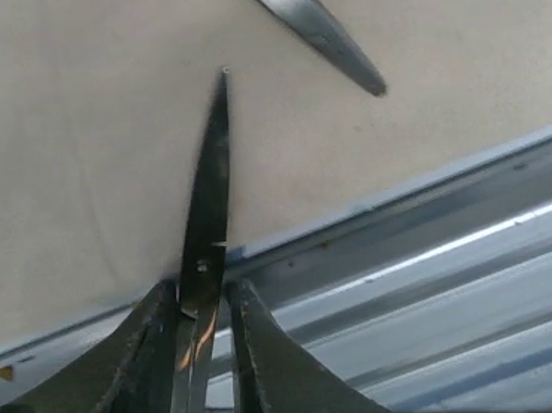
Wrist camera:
Prompt: Determine the distance from point [433, 61] to point [94, 251].
(A) 8.3 cm
(B) 17.4 cm
(C) 36.7 cm
Response: A

Prompt: Determine the distance from point [231, 20] to point [460, 304].
(A) 36.4 cm
(B) 70.2 cm
(C) 18.9 cm
(D) 9.8 cm
Response: D

Prompt: Determine the distance from point [231, 194] to point [527, 394].
(A) 8.4 cm
(B) 5.7 cm
(C) 12.4 cm
Response: C

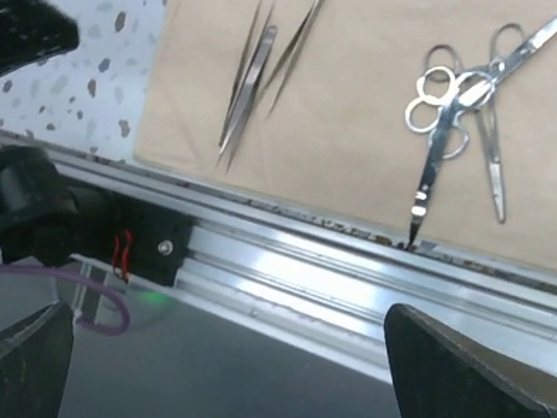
Prompt: Determine the distance from point [282, 274] to point [486, 196].
(A) 16.9 cm
(B) 29.4 cm
(C) 51.1 cm
Response: A

Prompt: Determine the distance from point [184, 226] to point [513, 131].
(A) 27.7 cm
(B) 11.8 cm
(C) 42.3 cm
(D) 18.1 cm
Response: A

Prompt: Determine the distance from point [162, 371] to point [342, 380].
(A) 29.9 cm
(B) 17.4 cm
Response: B

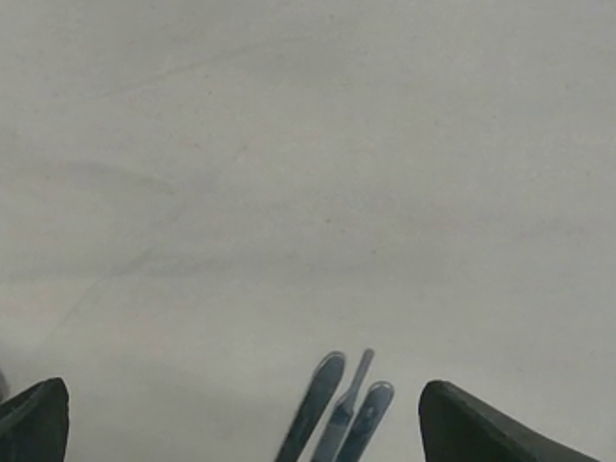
Prompt: Determine the distance from point [341, 216] to point [590, 189].
(A) 4.9 cm
(B) 2.5 cm
(C) 9.5 cm
Response: C

Prompt: Determine the distance from point [546, 67] to point [212, 66].
(A) 104.5 cm
(B) 11.7 cm
(C) 50.3 cm
(D) 24.2 cm
Response: B

Prompt: Determine the distance from point [209, 323] to point [480, 443].
(A) 19.4 cm
(B) 9.8 cm
(C) 13.8 cm
(D) 7.0 cm
Response: A

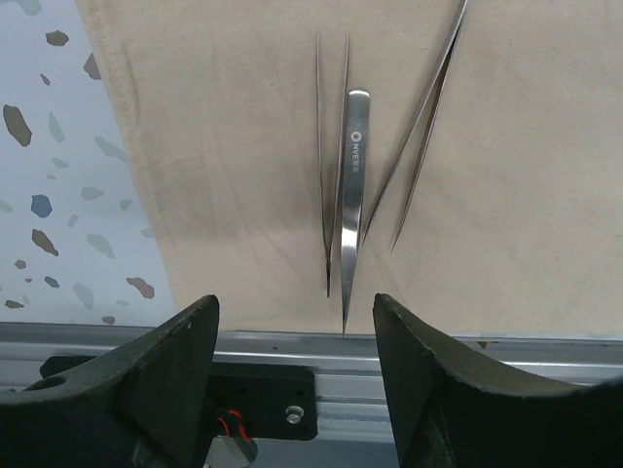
Prompt: Determine the distance from point [344, 388] to point [568, 96].
(A) 42.8 cm
(B) 21.6 cm
Response: B

Prompt: Determine the distance from point [22, 293] to point [312, 178].
(A) 21.6 cm
(B) 10.8 cm
(C) 30.5 cm
(D) 15.3 cm
Response: A

Prompt: Determine the distance from point [204, 122] to point [166, 265].
(A) 4.8 cm
(B) 17.5 cm
(C) 9.1 cm
Response: C

